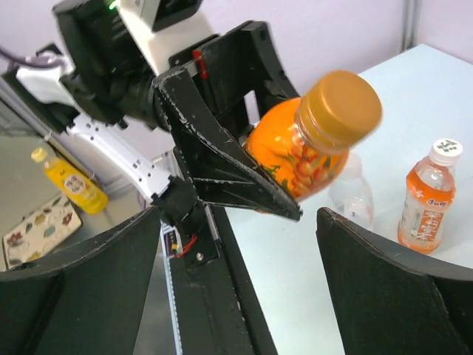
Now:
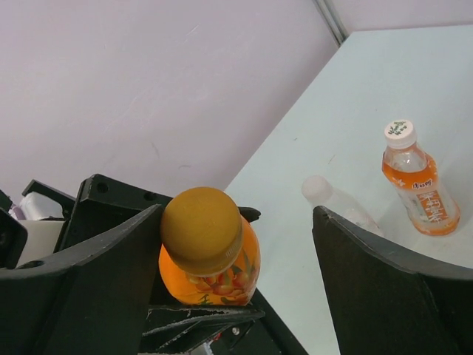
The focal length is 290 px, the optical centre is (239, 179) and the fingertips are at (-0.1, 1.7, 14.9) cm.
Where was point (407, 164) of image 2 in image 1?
[433, 180]
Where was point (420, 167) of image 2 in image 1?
[441, 188]
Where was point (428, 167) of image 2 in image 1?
[451, 191]
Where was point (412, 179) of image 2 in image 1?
[432, 195]
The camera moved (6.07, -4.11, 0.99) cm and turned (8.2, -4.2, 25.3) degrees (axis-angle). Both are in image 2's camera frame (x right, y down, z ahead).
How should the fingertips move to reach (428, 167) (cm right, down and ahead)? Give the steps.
Match in image 1: (451, 191)
Lens distortion: small
With the camera's turn undone = (451, 191) rotated by (-8.2, 4.2, -25.3) degrees = (476, 132)
Parallax in x = 476 − 428 = 48 px
Pixels from centre = 476 − 239 = 237 px
Depth = (focal length × move right − pixels from centre × move ahead) / parallax = (290 × 6.07 − 237 × 0.99) / 48 = (1760.3 − 234.63) / 48 = 1525.67 / 48 = 31.8 cm
Right of the camera ≈ 21.0 cm
Down from the camera ≈ -1.3 cm
Offset = (right, down, depth) − fingertips = (21.0, -1.3, 31.8) − (-0.1, 1.7, 14.9) = (21.1, -3.0, 16.9) cm
Between the fingers? no
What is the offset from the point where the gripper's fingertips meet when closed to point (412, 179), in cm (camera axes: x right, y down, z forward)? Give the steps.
Match in image 1: (432, 195)
Lens distortion: small
With the camera's turn undone = (432, 195) rotated by (-8.2, 4.2, -25.3) degrees = (460, 144)
Parallax in x = 460 − 412 = 48 px
Pixels from centre = 460 − 239 = 221 px
Depth = (focal length × move right − pixels from centre × move ahead) / parallax = (290 × 6.07 − 221 × 0.99) / 48 = (1760.3 − 218.79) / 48 = 1541.51 / 48 = 32.1 cm
Right of the camera ≈ 19.4 cm
Down from the camera ≈ 0.0 cm
Offset = (right, down, depth) − fingertips = (19.4, 0.0, 32.1) − (-0.1, 1.7, 14.9) = (19.5, -1.7, 17.2) cm
Between the fingers? no
